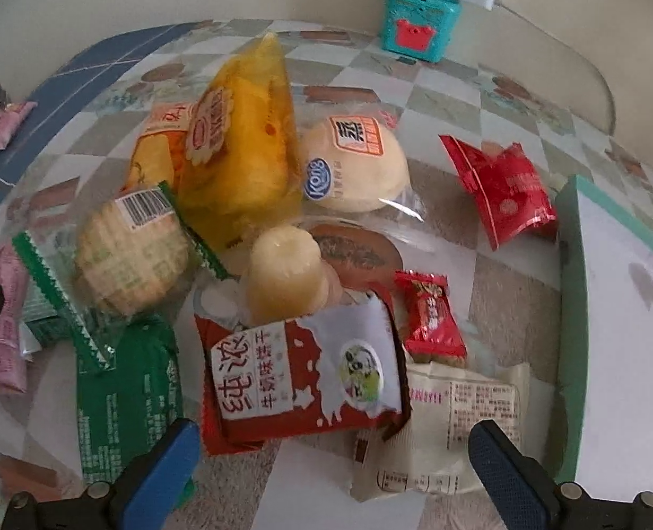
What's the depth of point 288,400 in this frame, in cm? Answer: 9.7 cm
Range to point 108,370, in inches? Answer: 4.0 in
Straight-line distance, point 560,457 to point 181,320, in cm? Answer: 18.7 cm
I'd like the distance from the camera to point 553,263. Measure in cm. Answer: 17.6 cm
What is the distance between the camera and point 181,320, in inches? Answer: 5.6 in
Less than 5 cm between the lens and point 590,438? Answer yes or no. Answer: No
